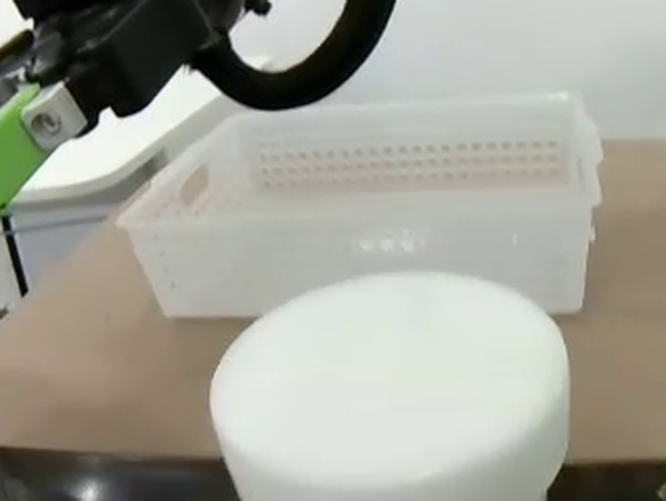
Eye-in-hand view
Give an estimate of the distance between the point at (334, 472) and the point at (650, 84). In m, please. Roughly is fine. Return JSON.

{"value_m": 1.34}

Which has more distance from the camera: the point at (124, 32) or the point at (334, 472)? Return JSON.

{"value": "point at (124, 32)"}

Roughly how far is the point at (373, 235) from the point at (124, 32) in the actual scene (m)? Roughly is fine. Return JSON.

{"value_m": 0.22}

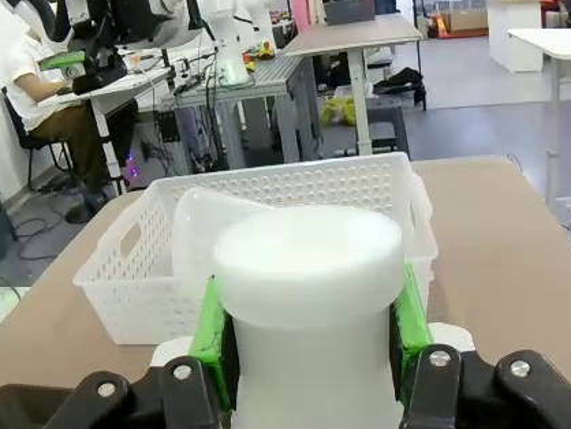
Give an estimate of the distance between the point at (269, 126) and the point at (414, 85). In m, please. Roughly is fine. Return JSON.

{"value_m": 1.85}

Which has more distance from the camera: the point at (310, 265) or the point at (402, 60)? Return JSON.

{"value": "point at (402, 60)"}

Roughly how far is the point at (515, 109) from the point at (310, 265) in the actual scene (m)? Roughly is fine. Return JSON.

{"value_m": 4.08}

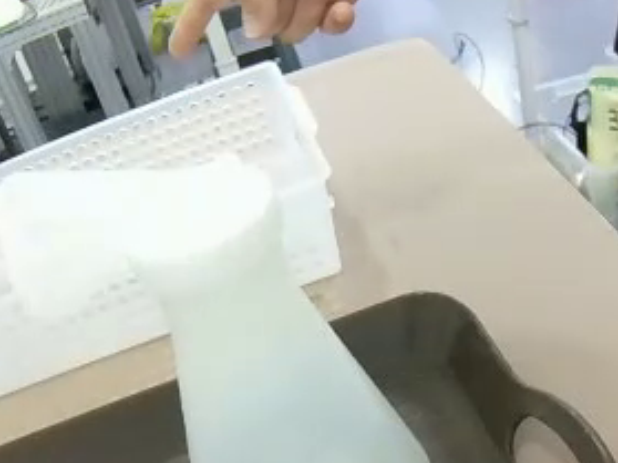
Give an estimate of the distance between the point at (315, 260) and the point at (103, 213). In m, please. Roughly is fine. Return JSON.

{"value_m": 0.14}

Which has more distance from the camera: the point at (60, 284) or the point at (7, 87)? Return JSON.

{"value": "point at (7, 87)"}

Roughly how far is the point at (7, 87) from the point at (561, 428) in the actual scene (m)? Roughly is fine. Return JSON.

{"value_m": 2.25}

